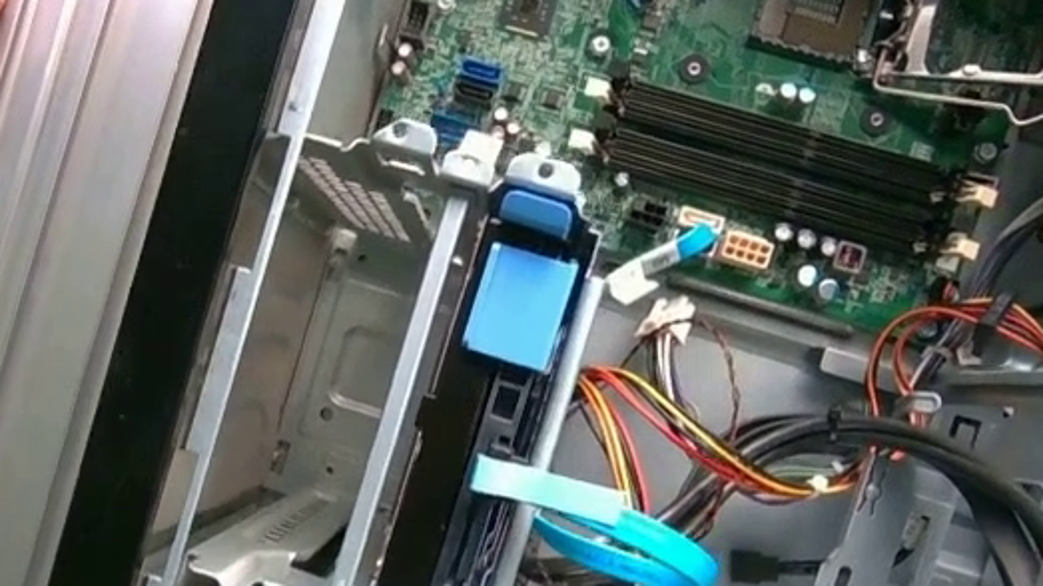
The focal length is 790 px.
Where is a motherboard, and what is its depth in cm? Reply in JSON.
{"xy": [673, 48], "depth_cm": 31.8}
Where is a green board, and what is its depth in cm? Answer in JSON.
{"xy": [702, 18], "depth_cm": 31.7}
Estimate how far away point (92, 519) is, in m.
0.179
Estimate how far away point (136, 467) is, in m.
0.178
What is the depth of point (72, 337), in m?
0.363
